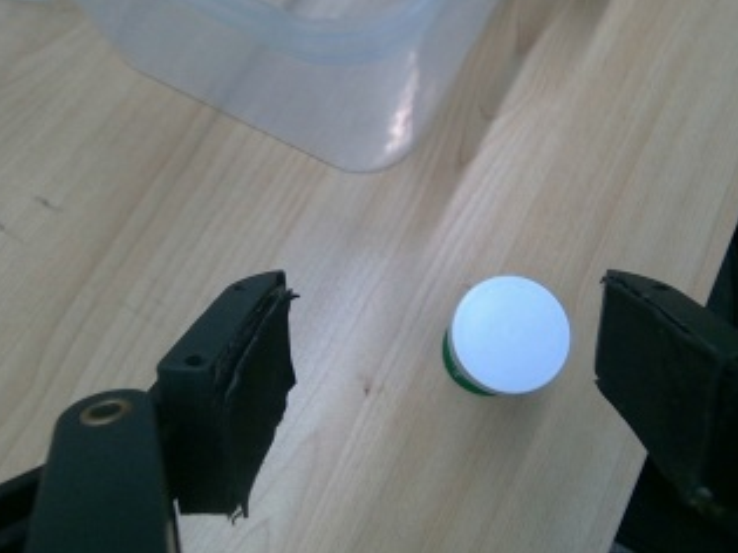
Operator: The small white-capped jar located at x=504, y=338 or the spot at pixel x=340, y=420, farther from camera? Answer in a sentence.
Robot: Given the small white-capped jar located at x=504, y=338 and the spot at pixel x=340, y=420, the farther one from the lens is the spot at pixel x=340, y=420.
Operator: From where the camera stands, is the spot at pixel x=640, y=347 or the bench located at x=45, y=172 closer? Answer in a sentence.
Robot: Depth-wise, of the spot at pixel x=640, y=347 and the bench located at x=45, y=172, the nearer is the spot at pixel x=640, y=347.
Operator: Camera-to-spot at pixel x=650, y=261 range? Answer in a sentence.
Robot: The estimated depth of the spot at pixel x=650, y=261 from the camera is 9 inches.
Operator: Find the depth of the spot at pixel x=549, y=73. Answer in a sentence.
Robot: The spot at pixel x=549, y=73 appears at a camera distance of 10 inches.
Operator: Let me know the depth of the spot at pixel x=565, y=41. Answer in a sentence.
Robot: Seen from the camera, the spot at pixel x=565, y=41 lies at a depth of 10 inches.
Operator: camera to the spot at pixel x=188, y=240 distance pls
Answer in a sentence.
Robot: The spot at pixel x=188, y=240 appears at a camera distance of 10 inches.
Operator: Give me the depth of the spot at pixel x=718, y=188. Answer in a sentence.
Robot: The spot at pixel x=718, y=188 sits 9 inches from the camera.
